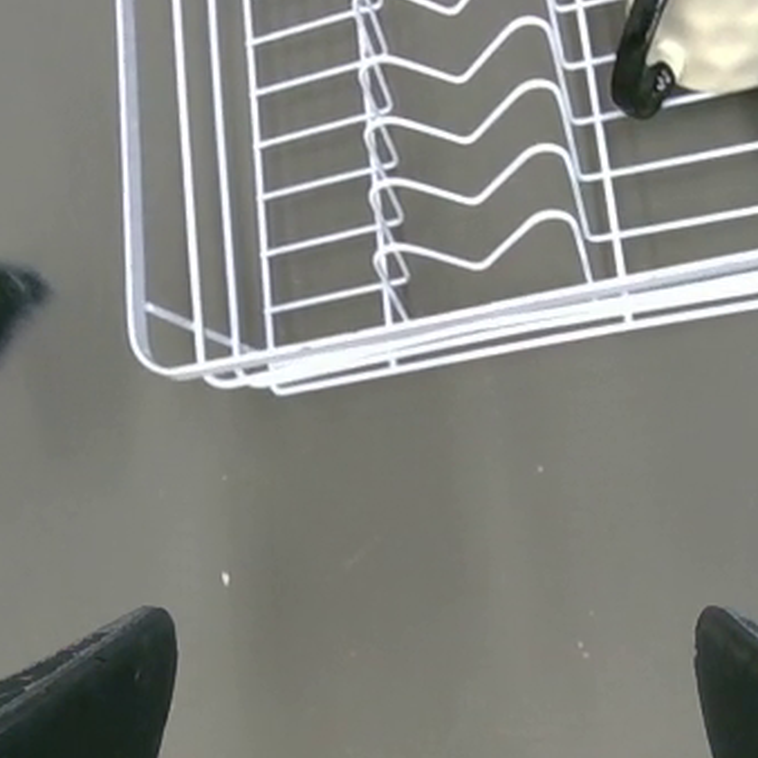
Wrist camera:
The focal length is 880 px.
Supposing the image were spun a quarter turn twice, would the prongs near (x=456, y=142) lie to the left or right of the cream cup near (x=725, y=14)?
(A) left (B) right
(B)
In standard image coordinates, is the x value of the cream cup near (x=725, y=14) greater than half the image width?
(A) no (B) yes
(B)
